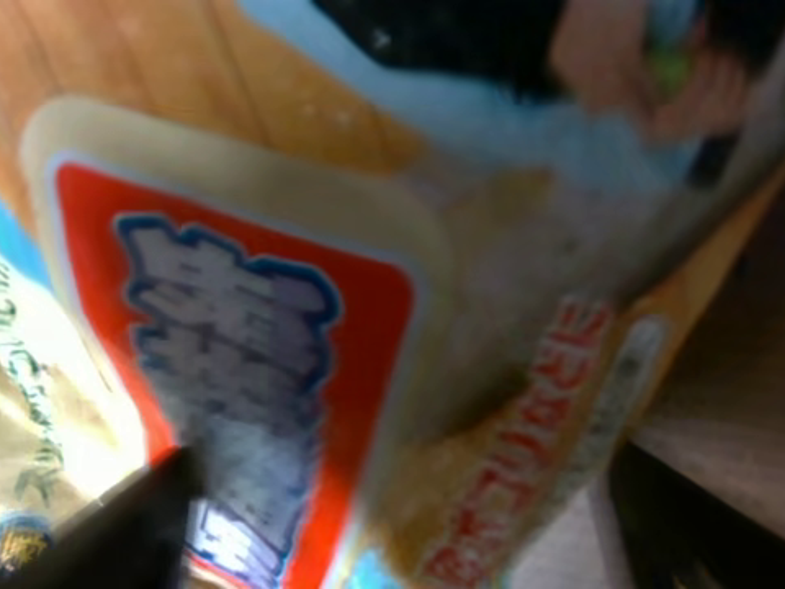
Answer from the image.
1. Gripper-frame vertical error to the bag seen at column 316, row 221, in metres?
up by 0.054
2. How far left/right must the TCP travel to sit in line with the bag seen at column 316, row 221, in metres?
left by 0.007
